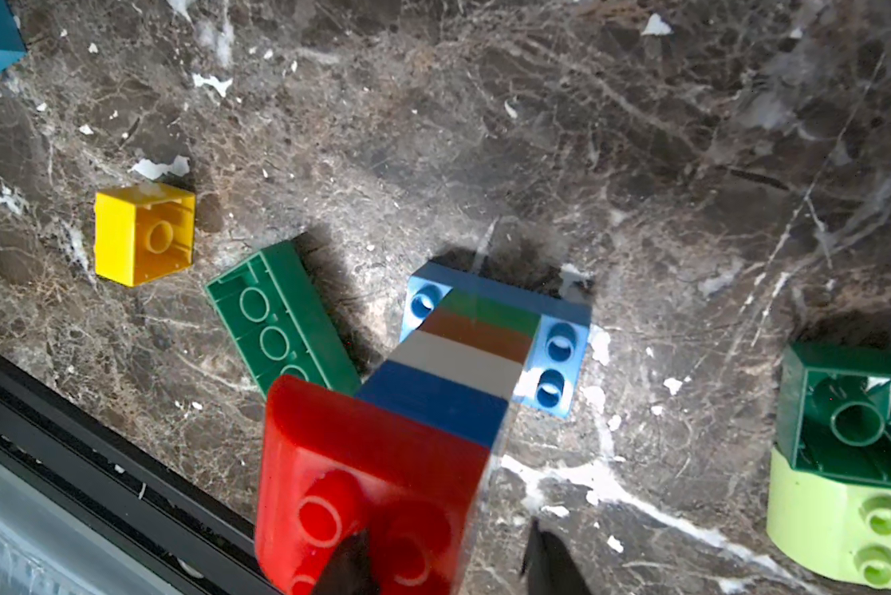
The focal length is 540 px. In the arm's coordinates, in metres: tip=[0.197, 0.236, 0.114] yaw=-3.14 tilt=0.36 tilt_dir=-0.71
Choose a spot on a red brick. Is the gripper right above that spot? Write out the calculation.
Red brick: at (348, 460)
Going straight down, the gripper lands at: (447, 554)
Gap right in the image ≈ -0.018 m
Gap up in the image ≈ 0.015 m
Image right, in the arm's axes = (cos(yaw), sin(yaw)) = (cos(-3.14), sin(-3.14)) = (-1.000, -0.002)
Image up, in the arm's axes = (-sin(yaw), cos(yaw)) = (0.002, -1.000)
Move = gap right · image right + gap up · image up = -0.018 · (-1.000, -0.002) + 0.015 · (0.002, -1.000) = (0.018, -0.015) m
Goal = tip + move = (0.197, 0.236) + (0.018, -0.015) = (0.215, 0.221) m
Length of the move = √(0.018² + (-0.015)²) = 0.023 m
Lined up (within 0.02 m)? 0.023 ≥ 0.02, so no
